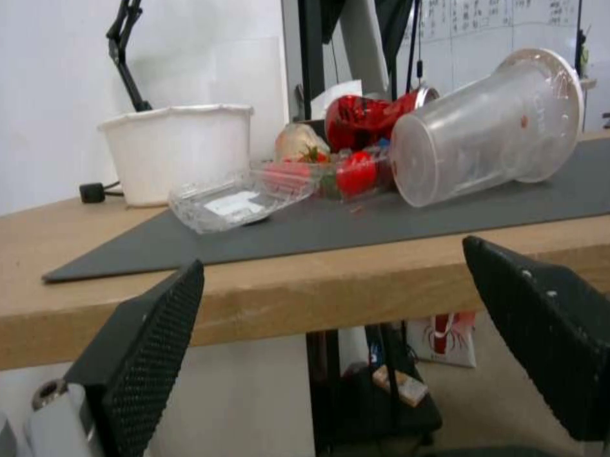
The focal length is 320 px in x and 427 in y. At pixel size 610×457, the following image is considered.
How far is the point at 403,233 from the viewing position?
201 mm

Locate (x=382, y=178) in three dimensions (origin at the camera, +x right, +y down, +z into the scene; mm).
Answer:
(77, -37, 312)

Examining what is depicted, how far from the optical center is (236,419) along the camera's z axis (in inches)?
36.13

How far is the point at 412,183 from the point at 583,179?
0.17m

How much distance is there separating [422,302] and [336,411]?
1.01 meters

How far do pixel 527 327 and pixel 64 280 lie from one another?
0.23m

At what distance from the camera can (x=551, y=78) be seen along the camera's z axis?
0.25m

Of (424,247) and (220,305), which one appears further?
(424,247)

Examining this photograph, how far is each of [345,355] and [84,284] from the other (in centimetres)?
103.0

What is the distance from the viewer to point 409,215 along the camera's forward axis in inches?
9.37

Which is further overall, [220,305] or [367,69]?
[367,69]

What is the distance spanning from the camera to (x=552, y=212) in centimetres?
20.7

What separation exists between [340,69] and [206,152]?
2.26 metres

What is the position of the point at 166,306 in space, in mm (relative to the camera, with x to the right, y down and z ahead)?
(-41, 17, 93)

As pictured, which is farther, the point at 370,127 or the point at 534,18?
the point at 534,18

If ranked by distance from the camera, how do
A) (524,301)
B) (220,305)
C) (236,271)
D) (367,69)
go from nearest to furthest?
1. (524,301)
2. (220,305)
3. (236,271)
4. (367,69)

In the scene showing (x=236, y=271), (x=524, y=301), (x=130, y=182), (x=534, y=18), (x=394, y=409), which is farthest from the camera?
(x=534, y=18)

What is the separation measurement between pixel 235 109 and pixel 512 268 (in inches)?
15.92

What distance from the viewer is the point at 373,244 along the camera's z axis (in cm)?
19.0

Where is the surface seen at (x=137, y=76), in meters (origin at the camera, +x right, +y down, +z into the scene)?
(-0.407, -0.278, 0.765)

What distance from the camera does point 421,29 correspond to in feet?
7.90

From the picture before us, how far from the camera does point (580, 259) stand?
15.6 centimetres

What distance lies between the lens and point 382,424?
102.4 centimetres
